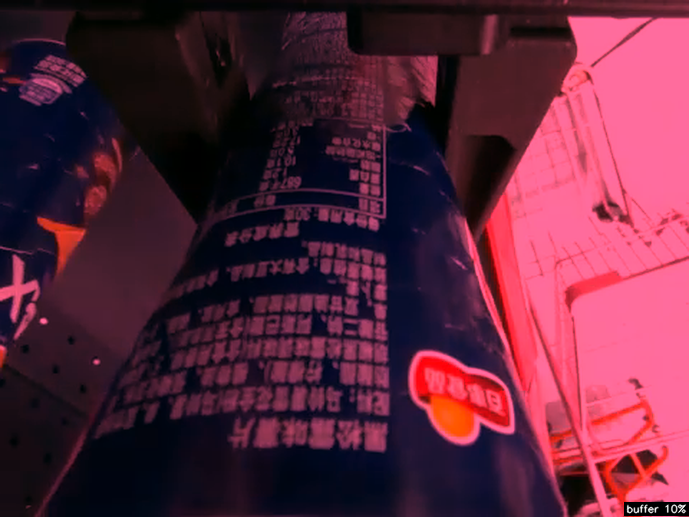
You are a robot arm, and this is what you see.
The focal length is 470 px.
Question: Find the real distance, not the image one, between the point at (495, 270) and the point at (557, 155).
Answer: 1.027 metres

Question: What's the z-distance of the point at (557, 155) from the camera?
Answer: 1.196 metres

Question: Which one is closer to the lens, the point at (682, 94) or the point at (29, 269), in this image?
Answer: the point at (29, 269)

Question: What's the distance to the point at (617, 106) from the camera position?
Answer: 1.141 metres

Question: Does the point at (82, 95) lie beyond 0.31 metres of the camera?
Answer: no

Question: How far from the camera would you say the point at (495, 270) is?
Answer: 0.322 metres

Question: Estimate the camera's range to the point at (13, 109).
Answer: 0.179 metres

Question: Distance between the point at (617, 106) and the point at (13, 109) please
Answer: 1.307 metres

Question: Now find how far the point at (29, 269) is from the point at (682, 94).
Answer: 1.442 metres

